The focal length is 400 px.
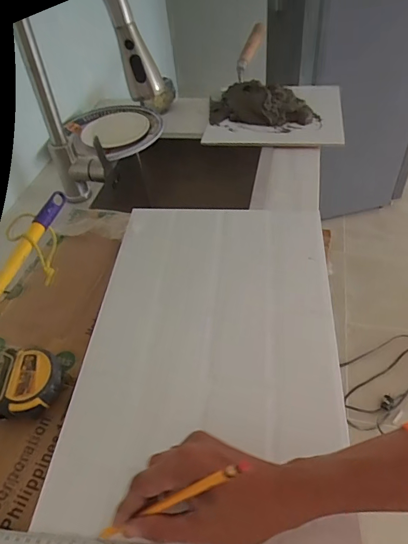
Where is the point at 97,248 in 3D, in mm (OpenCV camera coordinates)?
(-165, -37, 619)

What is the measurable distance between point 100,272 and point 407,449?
43.8 cm

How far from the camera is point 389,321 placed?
1.630 m

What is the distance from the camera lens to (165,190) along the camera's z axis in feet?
2.952

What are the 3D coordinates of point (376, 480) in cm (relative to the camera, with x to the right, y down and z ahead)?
(13.1, 15.8, 30.3)

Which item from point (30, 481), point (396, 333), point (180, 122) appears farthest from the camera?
point (396, 333)

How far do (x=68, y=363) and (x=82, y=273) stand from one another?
144mm

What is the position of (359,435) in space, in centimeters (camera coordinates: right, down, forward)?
(52.6, 55.4, 135.2)

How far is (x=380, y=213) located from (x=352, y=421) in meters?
1.200

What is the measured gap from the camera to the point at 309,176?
76.5 centimetres

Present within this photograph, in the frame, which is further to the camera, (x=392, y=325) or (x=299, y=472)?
(x=392, y=325)

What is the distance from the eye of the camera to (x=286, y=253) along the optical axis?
1.886ft

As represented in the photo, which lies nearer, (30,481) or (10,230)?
(30,481)

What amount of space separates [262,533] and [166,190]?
0.719m

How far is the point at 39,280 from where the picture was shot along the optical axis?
588 mm

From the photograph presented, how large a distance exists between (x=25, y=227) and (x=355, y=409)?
1.271 metres

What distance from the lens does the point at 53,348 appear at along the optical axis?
1.691 feet

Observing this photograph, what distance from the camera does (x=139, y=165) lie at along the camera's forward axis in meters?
0.896

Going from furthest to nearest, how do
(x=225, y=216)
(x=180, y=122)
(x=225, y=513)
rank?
1. (x=180, y=122)
2. (x=225, y=216)
3. (x=225, y=513)

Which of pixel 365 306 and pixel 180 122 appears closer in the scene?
pixel 180 122

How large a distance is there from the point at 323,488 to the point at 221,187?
63.1 centimetres

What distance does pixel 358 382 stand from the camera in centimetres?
153.4

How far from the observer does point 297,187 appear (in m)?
0.736
